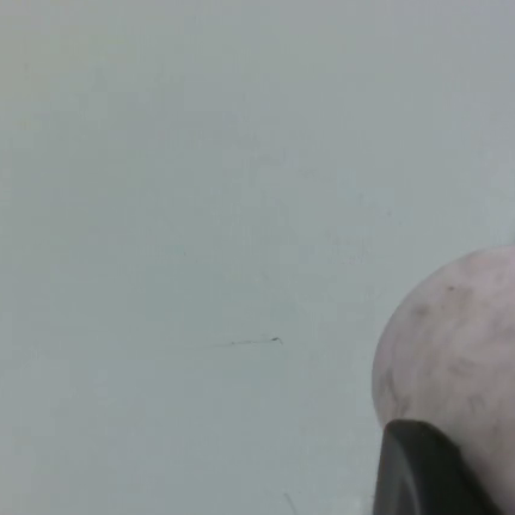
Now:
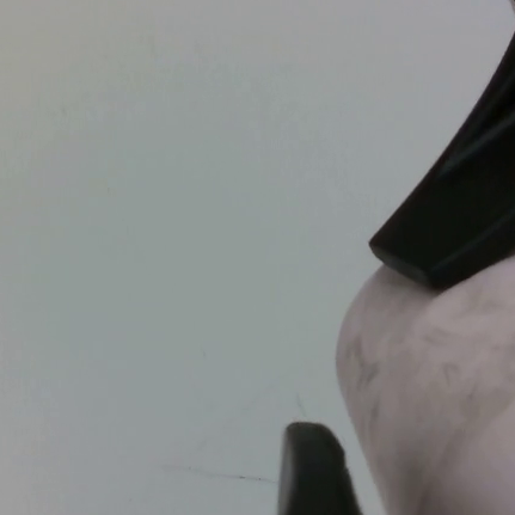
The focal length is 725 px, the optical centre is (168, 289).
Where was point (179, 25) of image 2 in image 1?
out of view
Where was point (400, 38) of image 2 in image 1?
out of view
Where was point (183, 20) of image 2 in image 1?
out of view
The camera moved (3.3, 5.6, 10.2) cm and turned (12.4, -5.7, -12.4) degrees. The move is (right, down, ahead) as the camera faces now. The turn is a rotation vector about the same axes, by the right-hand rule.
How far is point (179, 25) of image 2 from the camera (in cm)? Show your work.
In image 1: out of view, so can't triangulate
Estimated depth: about 45.9 cm
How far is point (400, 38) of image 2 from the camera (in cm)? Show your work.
In image 1: out of view, so can't triangulate
Estimated depth: about 47.8 cm
